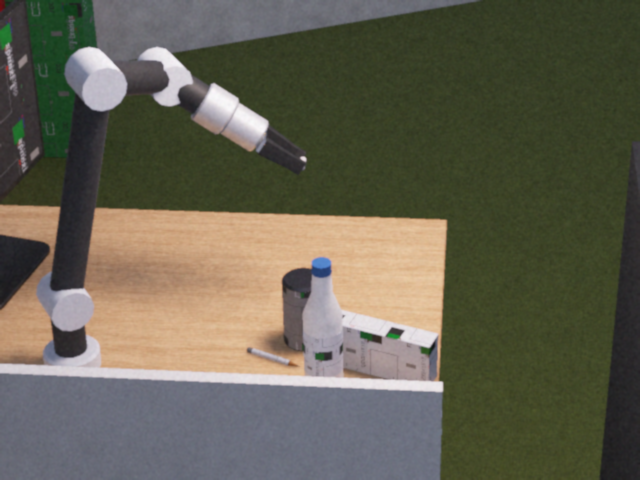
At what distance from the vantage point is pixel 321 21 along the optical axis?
5.66 meters

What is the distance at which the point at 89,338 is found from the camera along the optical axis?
2.60m

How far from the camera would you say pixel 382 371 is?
254.5cm

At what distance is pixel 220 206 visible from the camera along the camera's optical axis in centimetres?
468.7

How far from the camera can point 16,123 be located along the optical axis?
284.5 centimetres

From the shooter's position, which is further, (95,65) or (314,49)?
(314,49)

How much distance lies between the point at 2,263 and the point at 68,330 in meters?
0.37

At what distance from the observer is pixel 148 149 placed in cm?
497.4

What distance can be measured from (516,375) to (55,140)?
168.3cm

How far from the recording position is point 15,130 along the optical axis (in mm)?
2845

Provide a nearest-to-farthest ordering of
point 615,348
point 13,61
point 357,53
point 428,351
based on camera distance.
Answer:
point 428,351 → point 13,61 → point 615,348 → point 357,53

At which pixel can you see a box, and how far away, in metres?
[388, 349], 2.517 metres

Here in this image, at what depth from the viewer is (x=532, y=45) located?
5.53m

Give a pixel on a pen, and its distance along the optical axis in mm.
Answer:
(271, 357), 2591 mm

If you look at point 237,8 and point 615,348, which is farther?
point 237,8

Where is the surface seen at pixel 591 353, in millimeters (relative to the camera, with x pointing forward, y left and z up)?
(4067, -673, -281)

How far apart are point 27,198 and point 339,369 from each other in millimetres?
2434

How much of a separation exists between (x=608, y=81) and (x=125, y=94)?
10.262ft

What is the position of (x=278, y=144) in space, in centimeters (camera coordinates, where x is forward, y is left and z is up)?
(263.1, 6.7, 15.3)
